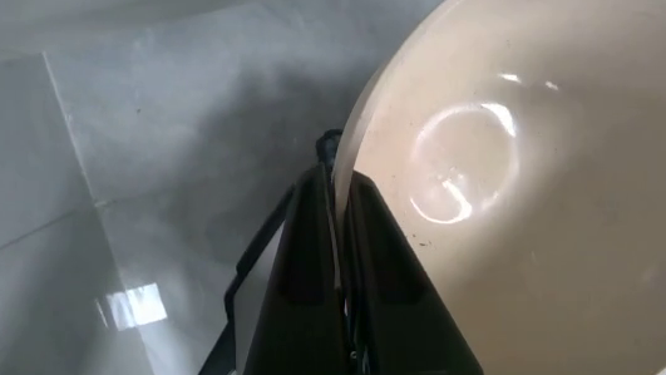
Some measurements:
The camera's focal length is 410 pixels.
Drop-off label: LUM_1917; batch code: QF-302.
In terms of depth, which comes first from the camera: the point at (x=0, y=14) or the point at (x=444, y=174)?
the point at (x=444, y=174)
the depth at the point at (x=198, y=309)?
68.1 centimeters
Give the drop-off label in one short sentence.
The drop-off label is LUM_1917.
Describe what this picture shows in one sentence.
A dark gripper holds the rim of a glossy, light-coloured bowl above a tiled surface.
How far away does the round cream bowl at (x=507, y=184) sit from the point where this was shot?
18.2 centimeters
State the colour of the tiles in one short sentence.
The tiles are grey.
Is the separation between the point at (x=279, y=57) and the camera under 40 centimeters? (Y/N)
N
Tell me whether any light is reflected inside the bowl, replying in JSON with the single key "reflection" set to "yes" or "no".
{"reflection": "yes"}
